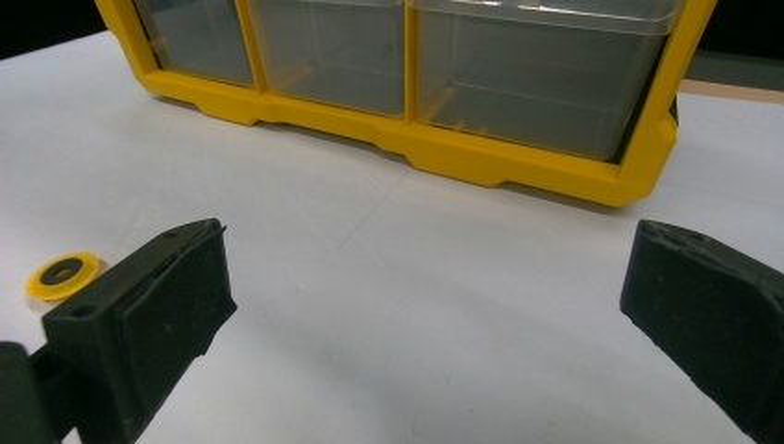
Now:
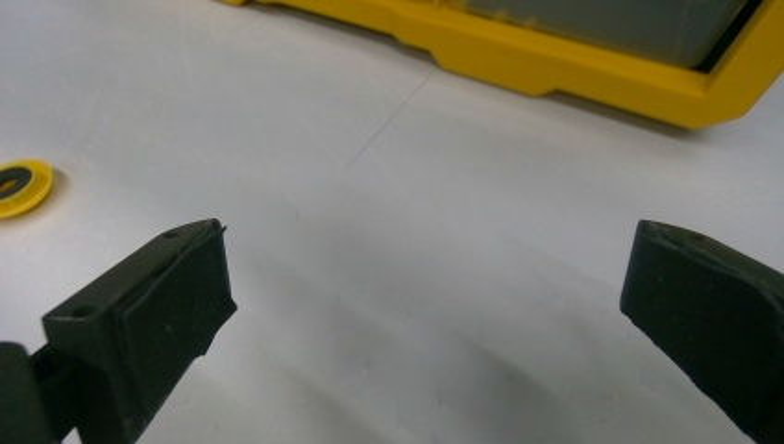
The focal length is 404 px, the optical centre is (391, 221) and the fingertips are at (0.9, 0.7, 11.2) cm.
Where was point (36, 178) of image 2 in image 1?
[85, 266]
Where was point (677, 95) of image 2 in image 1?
[597, 181]
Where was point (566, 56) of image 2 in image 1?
[510, 155]
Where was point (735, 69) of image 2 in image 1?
[631, 160]
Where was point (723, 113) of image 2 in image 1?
[635, 193]
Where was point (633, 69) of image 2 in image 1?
[562, 163]
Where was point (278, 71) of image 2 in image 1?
[282, 175]
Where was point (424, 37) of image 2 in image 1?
[399, 145]
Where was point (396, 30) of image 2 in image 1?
[377, 140]
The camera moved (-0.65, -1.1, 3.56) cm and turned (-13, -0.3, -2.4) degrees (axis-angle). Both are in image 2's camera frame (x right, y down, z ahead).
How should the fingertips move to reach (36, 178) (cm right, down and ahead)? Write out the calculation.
Same point in image 1: (85, 266)
Lens distortion: small
With the camera's turn undone = (85, 266) rotated by (13, 0.3, 2.4) degrees = (87, 161)
Disparity in x = 87 - 36 = 51 px
Pixels from centre = 87 - 391 = -304 px
Depth = (focal length * move right - pixels from centre * move ahead) / disparity = (404 * (-0.65) - (-304) * 3.56) / 51 = (-262.6 - (-1082.24)) / 51 = 819.64 / 51 = 16.1 cm
Right of the camera = (x - centre x) * depth / focal length = (36 - 391) * 16.1 / 404 = -14.1 cm
Down from the camera = (y - centre y) * depth / focal length = (178 - 221) * 16.1 / 404 = -1.7 cm
Offset = (right, down, depth) - fingertips = (-14.1, -1.7, 16.1) - (0.9, 0.7, 11.2) = (-15.0, -2.4, 4.9) cm
Would the fingertips close on that exact spot? no
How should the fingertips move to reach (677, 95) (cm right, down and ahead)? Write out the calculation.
Same point in image 1: (597, 181)
Lens distortion: small
With the camera's turn undone = (597, 181) rotated by (13, 0.3, 2.4) degrees = (613, 94)
Disparity in x = 613 - 677 = -64 px
Pixels from centre = 613 - 391 = 222 px
Depth = (focal length * move right - pixels from centre * move ahead) / disparity = (404 * (-0.65) - 222 * 3.56) / (-64) = (-262.6 - 790.32) / (-64) = -1052.92 / (-64) = 16.5 cm
Right of the camera ≈ 11.9 cm
Down from the camera ≈ -5.2 cm
Offset = (right, down, depth) - fingertips = (11.9, -5.2, 16.5) - (0.9, 0.7, 11.2) = (11.0, -5.9, 5.3) cm
Would the fingertips close on that exact spot? no
